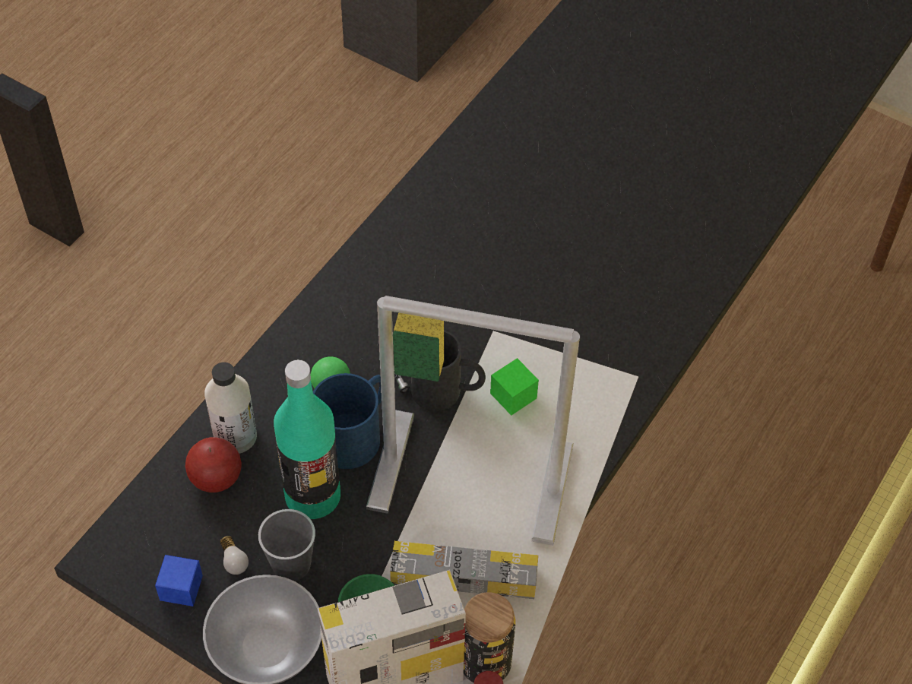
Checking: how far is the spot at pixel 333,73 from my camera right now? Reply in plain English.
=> It's roughly 3.69 m from the lens.
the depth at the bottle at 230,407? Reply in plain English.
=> Maybe 2.09 m.
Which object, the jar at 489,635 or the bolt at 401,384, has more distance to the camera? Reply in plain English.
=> It would be the bolt.
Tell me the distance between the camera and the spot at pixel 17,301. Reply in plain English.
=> Roughly 3.29 m from the viewpoint.
